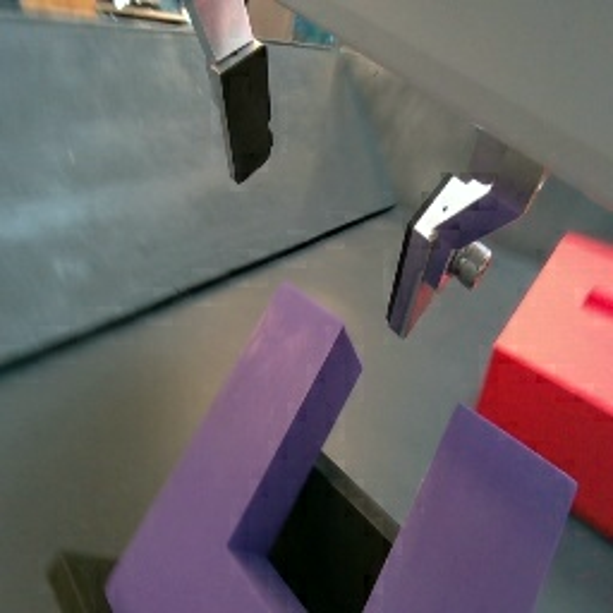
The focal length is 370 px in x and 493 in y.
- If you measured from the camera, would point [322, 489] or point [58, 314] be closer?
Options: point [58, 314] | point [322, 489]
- point [322, 489]
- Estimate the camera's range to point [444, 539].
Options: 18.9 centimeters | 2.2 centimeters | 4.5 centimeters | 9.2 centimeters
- 9.2 centimeters
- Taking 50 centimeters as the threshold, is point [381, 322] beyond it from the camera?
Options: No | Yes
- No
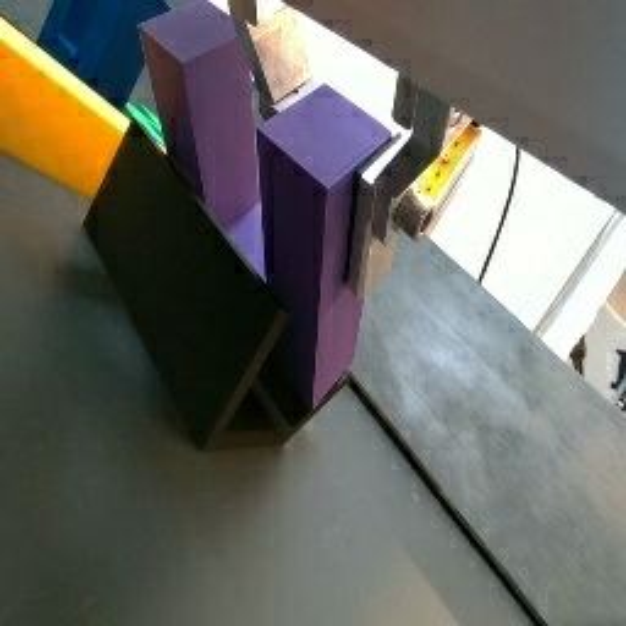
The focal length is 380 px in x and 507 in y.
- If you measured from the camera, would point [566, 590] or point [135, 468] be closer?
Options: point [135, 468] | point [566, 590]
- point [135, 468]
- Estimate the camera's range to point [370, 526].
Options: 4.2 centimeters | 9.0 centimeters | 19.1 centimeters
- 19.1 centimeters
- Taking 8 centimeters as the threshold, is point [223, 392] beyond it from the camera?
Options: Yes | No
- Yes
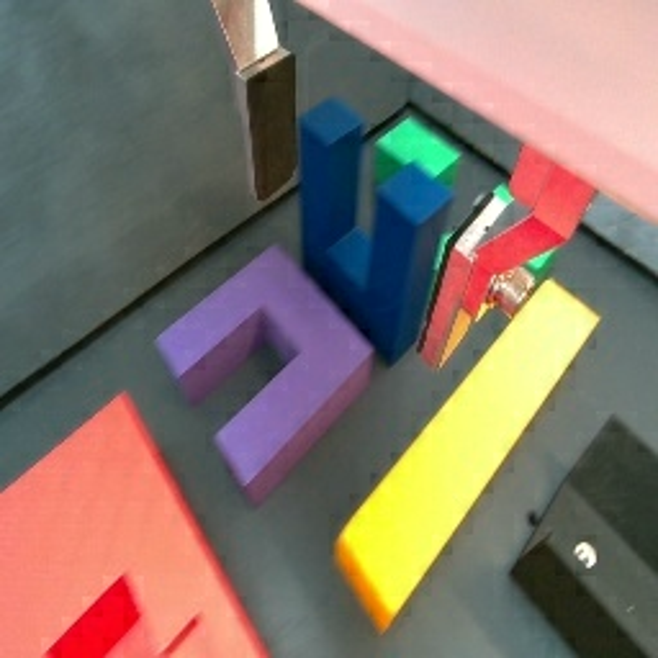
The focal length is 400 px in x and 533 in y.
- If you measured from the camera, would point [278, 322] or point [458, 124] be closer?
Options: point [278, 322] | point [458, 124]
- point [278, 322]
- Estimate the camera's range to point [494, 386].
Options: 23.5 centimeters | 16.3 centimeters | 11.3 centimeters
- 23.5 centimeters
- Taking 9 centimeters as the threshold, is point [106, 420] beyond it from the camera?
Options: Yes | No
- Yes
